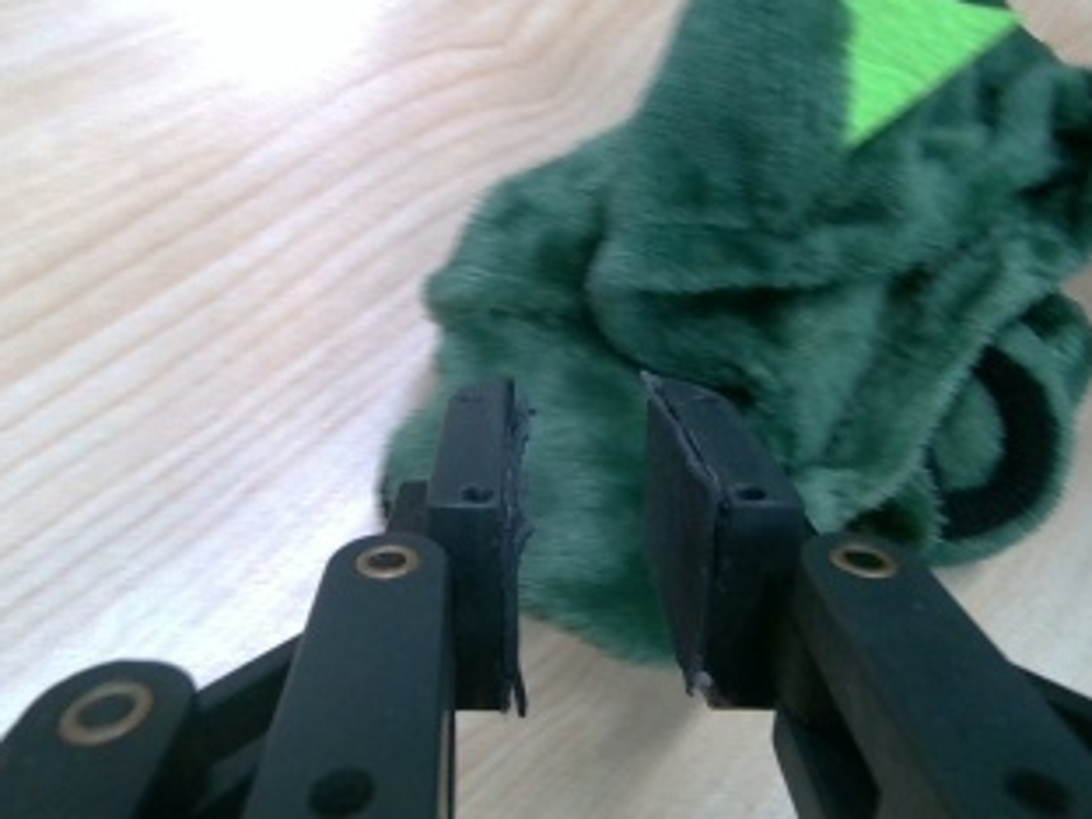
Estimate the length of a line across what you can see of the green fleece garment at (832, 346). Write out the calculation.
True size: about 12.8 cm
Edge pixels: (478, 216), (1070, 433)
Size in the image = sqrt((1070 - 478)^2 + (433 - 216)^2) = 631 px
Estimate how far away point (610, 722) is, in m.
0.156
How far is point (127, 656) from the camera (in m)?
0.147
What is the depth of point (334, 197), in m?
0.199
